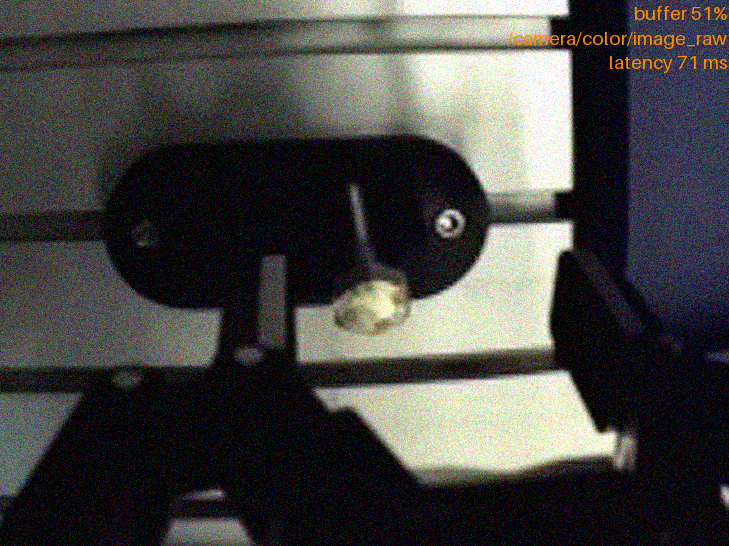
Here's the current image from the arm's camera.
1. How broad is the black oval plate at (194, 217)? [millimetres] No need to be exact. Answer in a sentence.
To grasp the black oval plate at (194, 217), the gripper must open about 43 mm.
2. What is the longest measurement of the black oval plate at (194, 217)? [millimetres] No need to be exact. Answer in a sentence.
Measured end to end, the black oval plate at (194, 217) is approximately 104 mm.
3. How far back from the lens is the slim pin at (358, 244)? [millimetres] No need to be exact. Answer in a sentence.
Measured from the camera, the slim pin at (358, 244) is 212 mm away.
